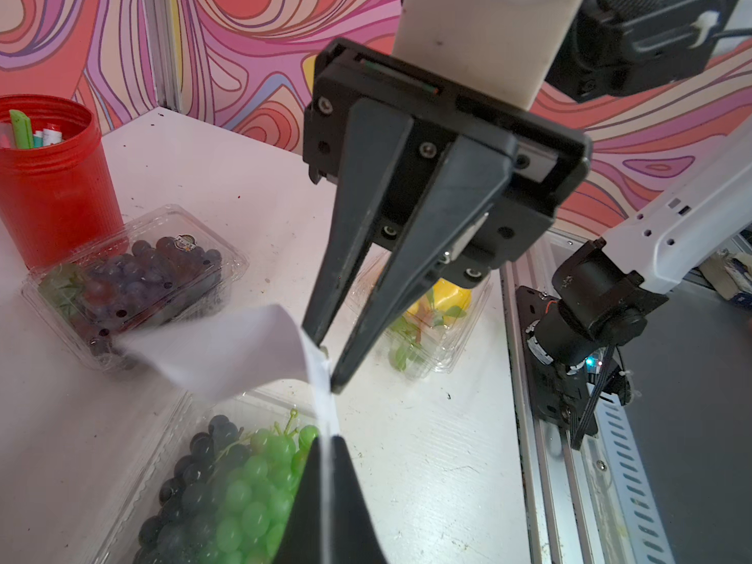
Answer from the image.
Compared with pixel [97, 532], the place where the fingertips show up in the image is higher.
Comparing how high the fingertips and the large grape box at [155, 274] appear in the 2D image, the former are lower.
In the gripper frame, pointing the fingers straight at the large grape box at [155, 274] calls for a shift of 16.6 cm left and 7.2 cm down.
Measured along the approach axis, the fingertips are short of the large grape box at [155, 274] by 23.1 cm.
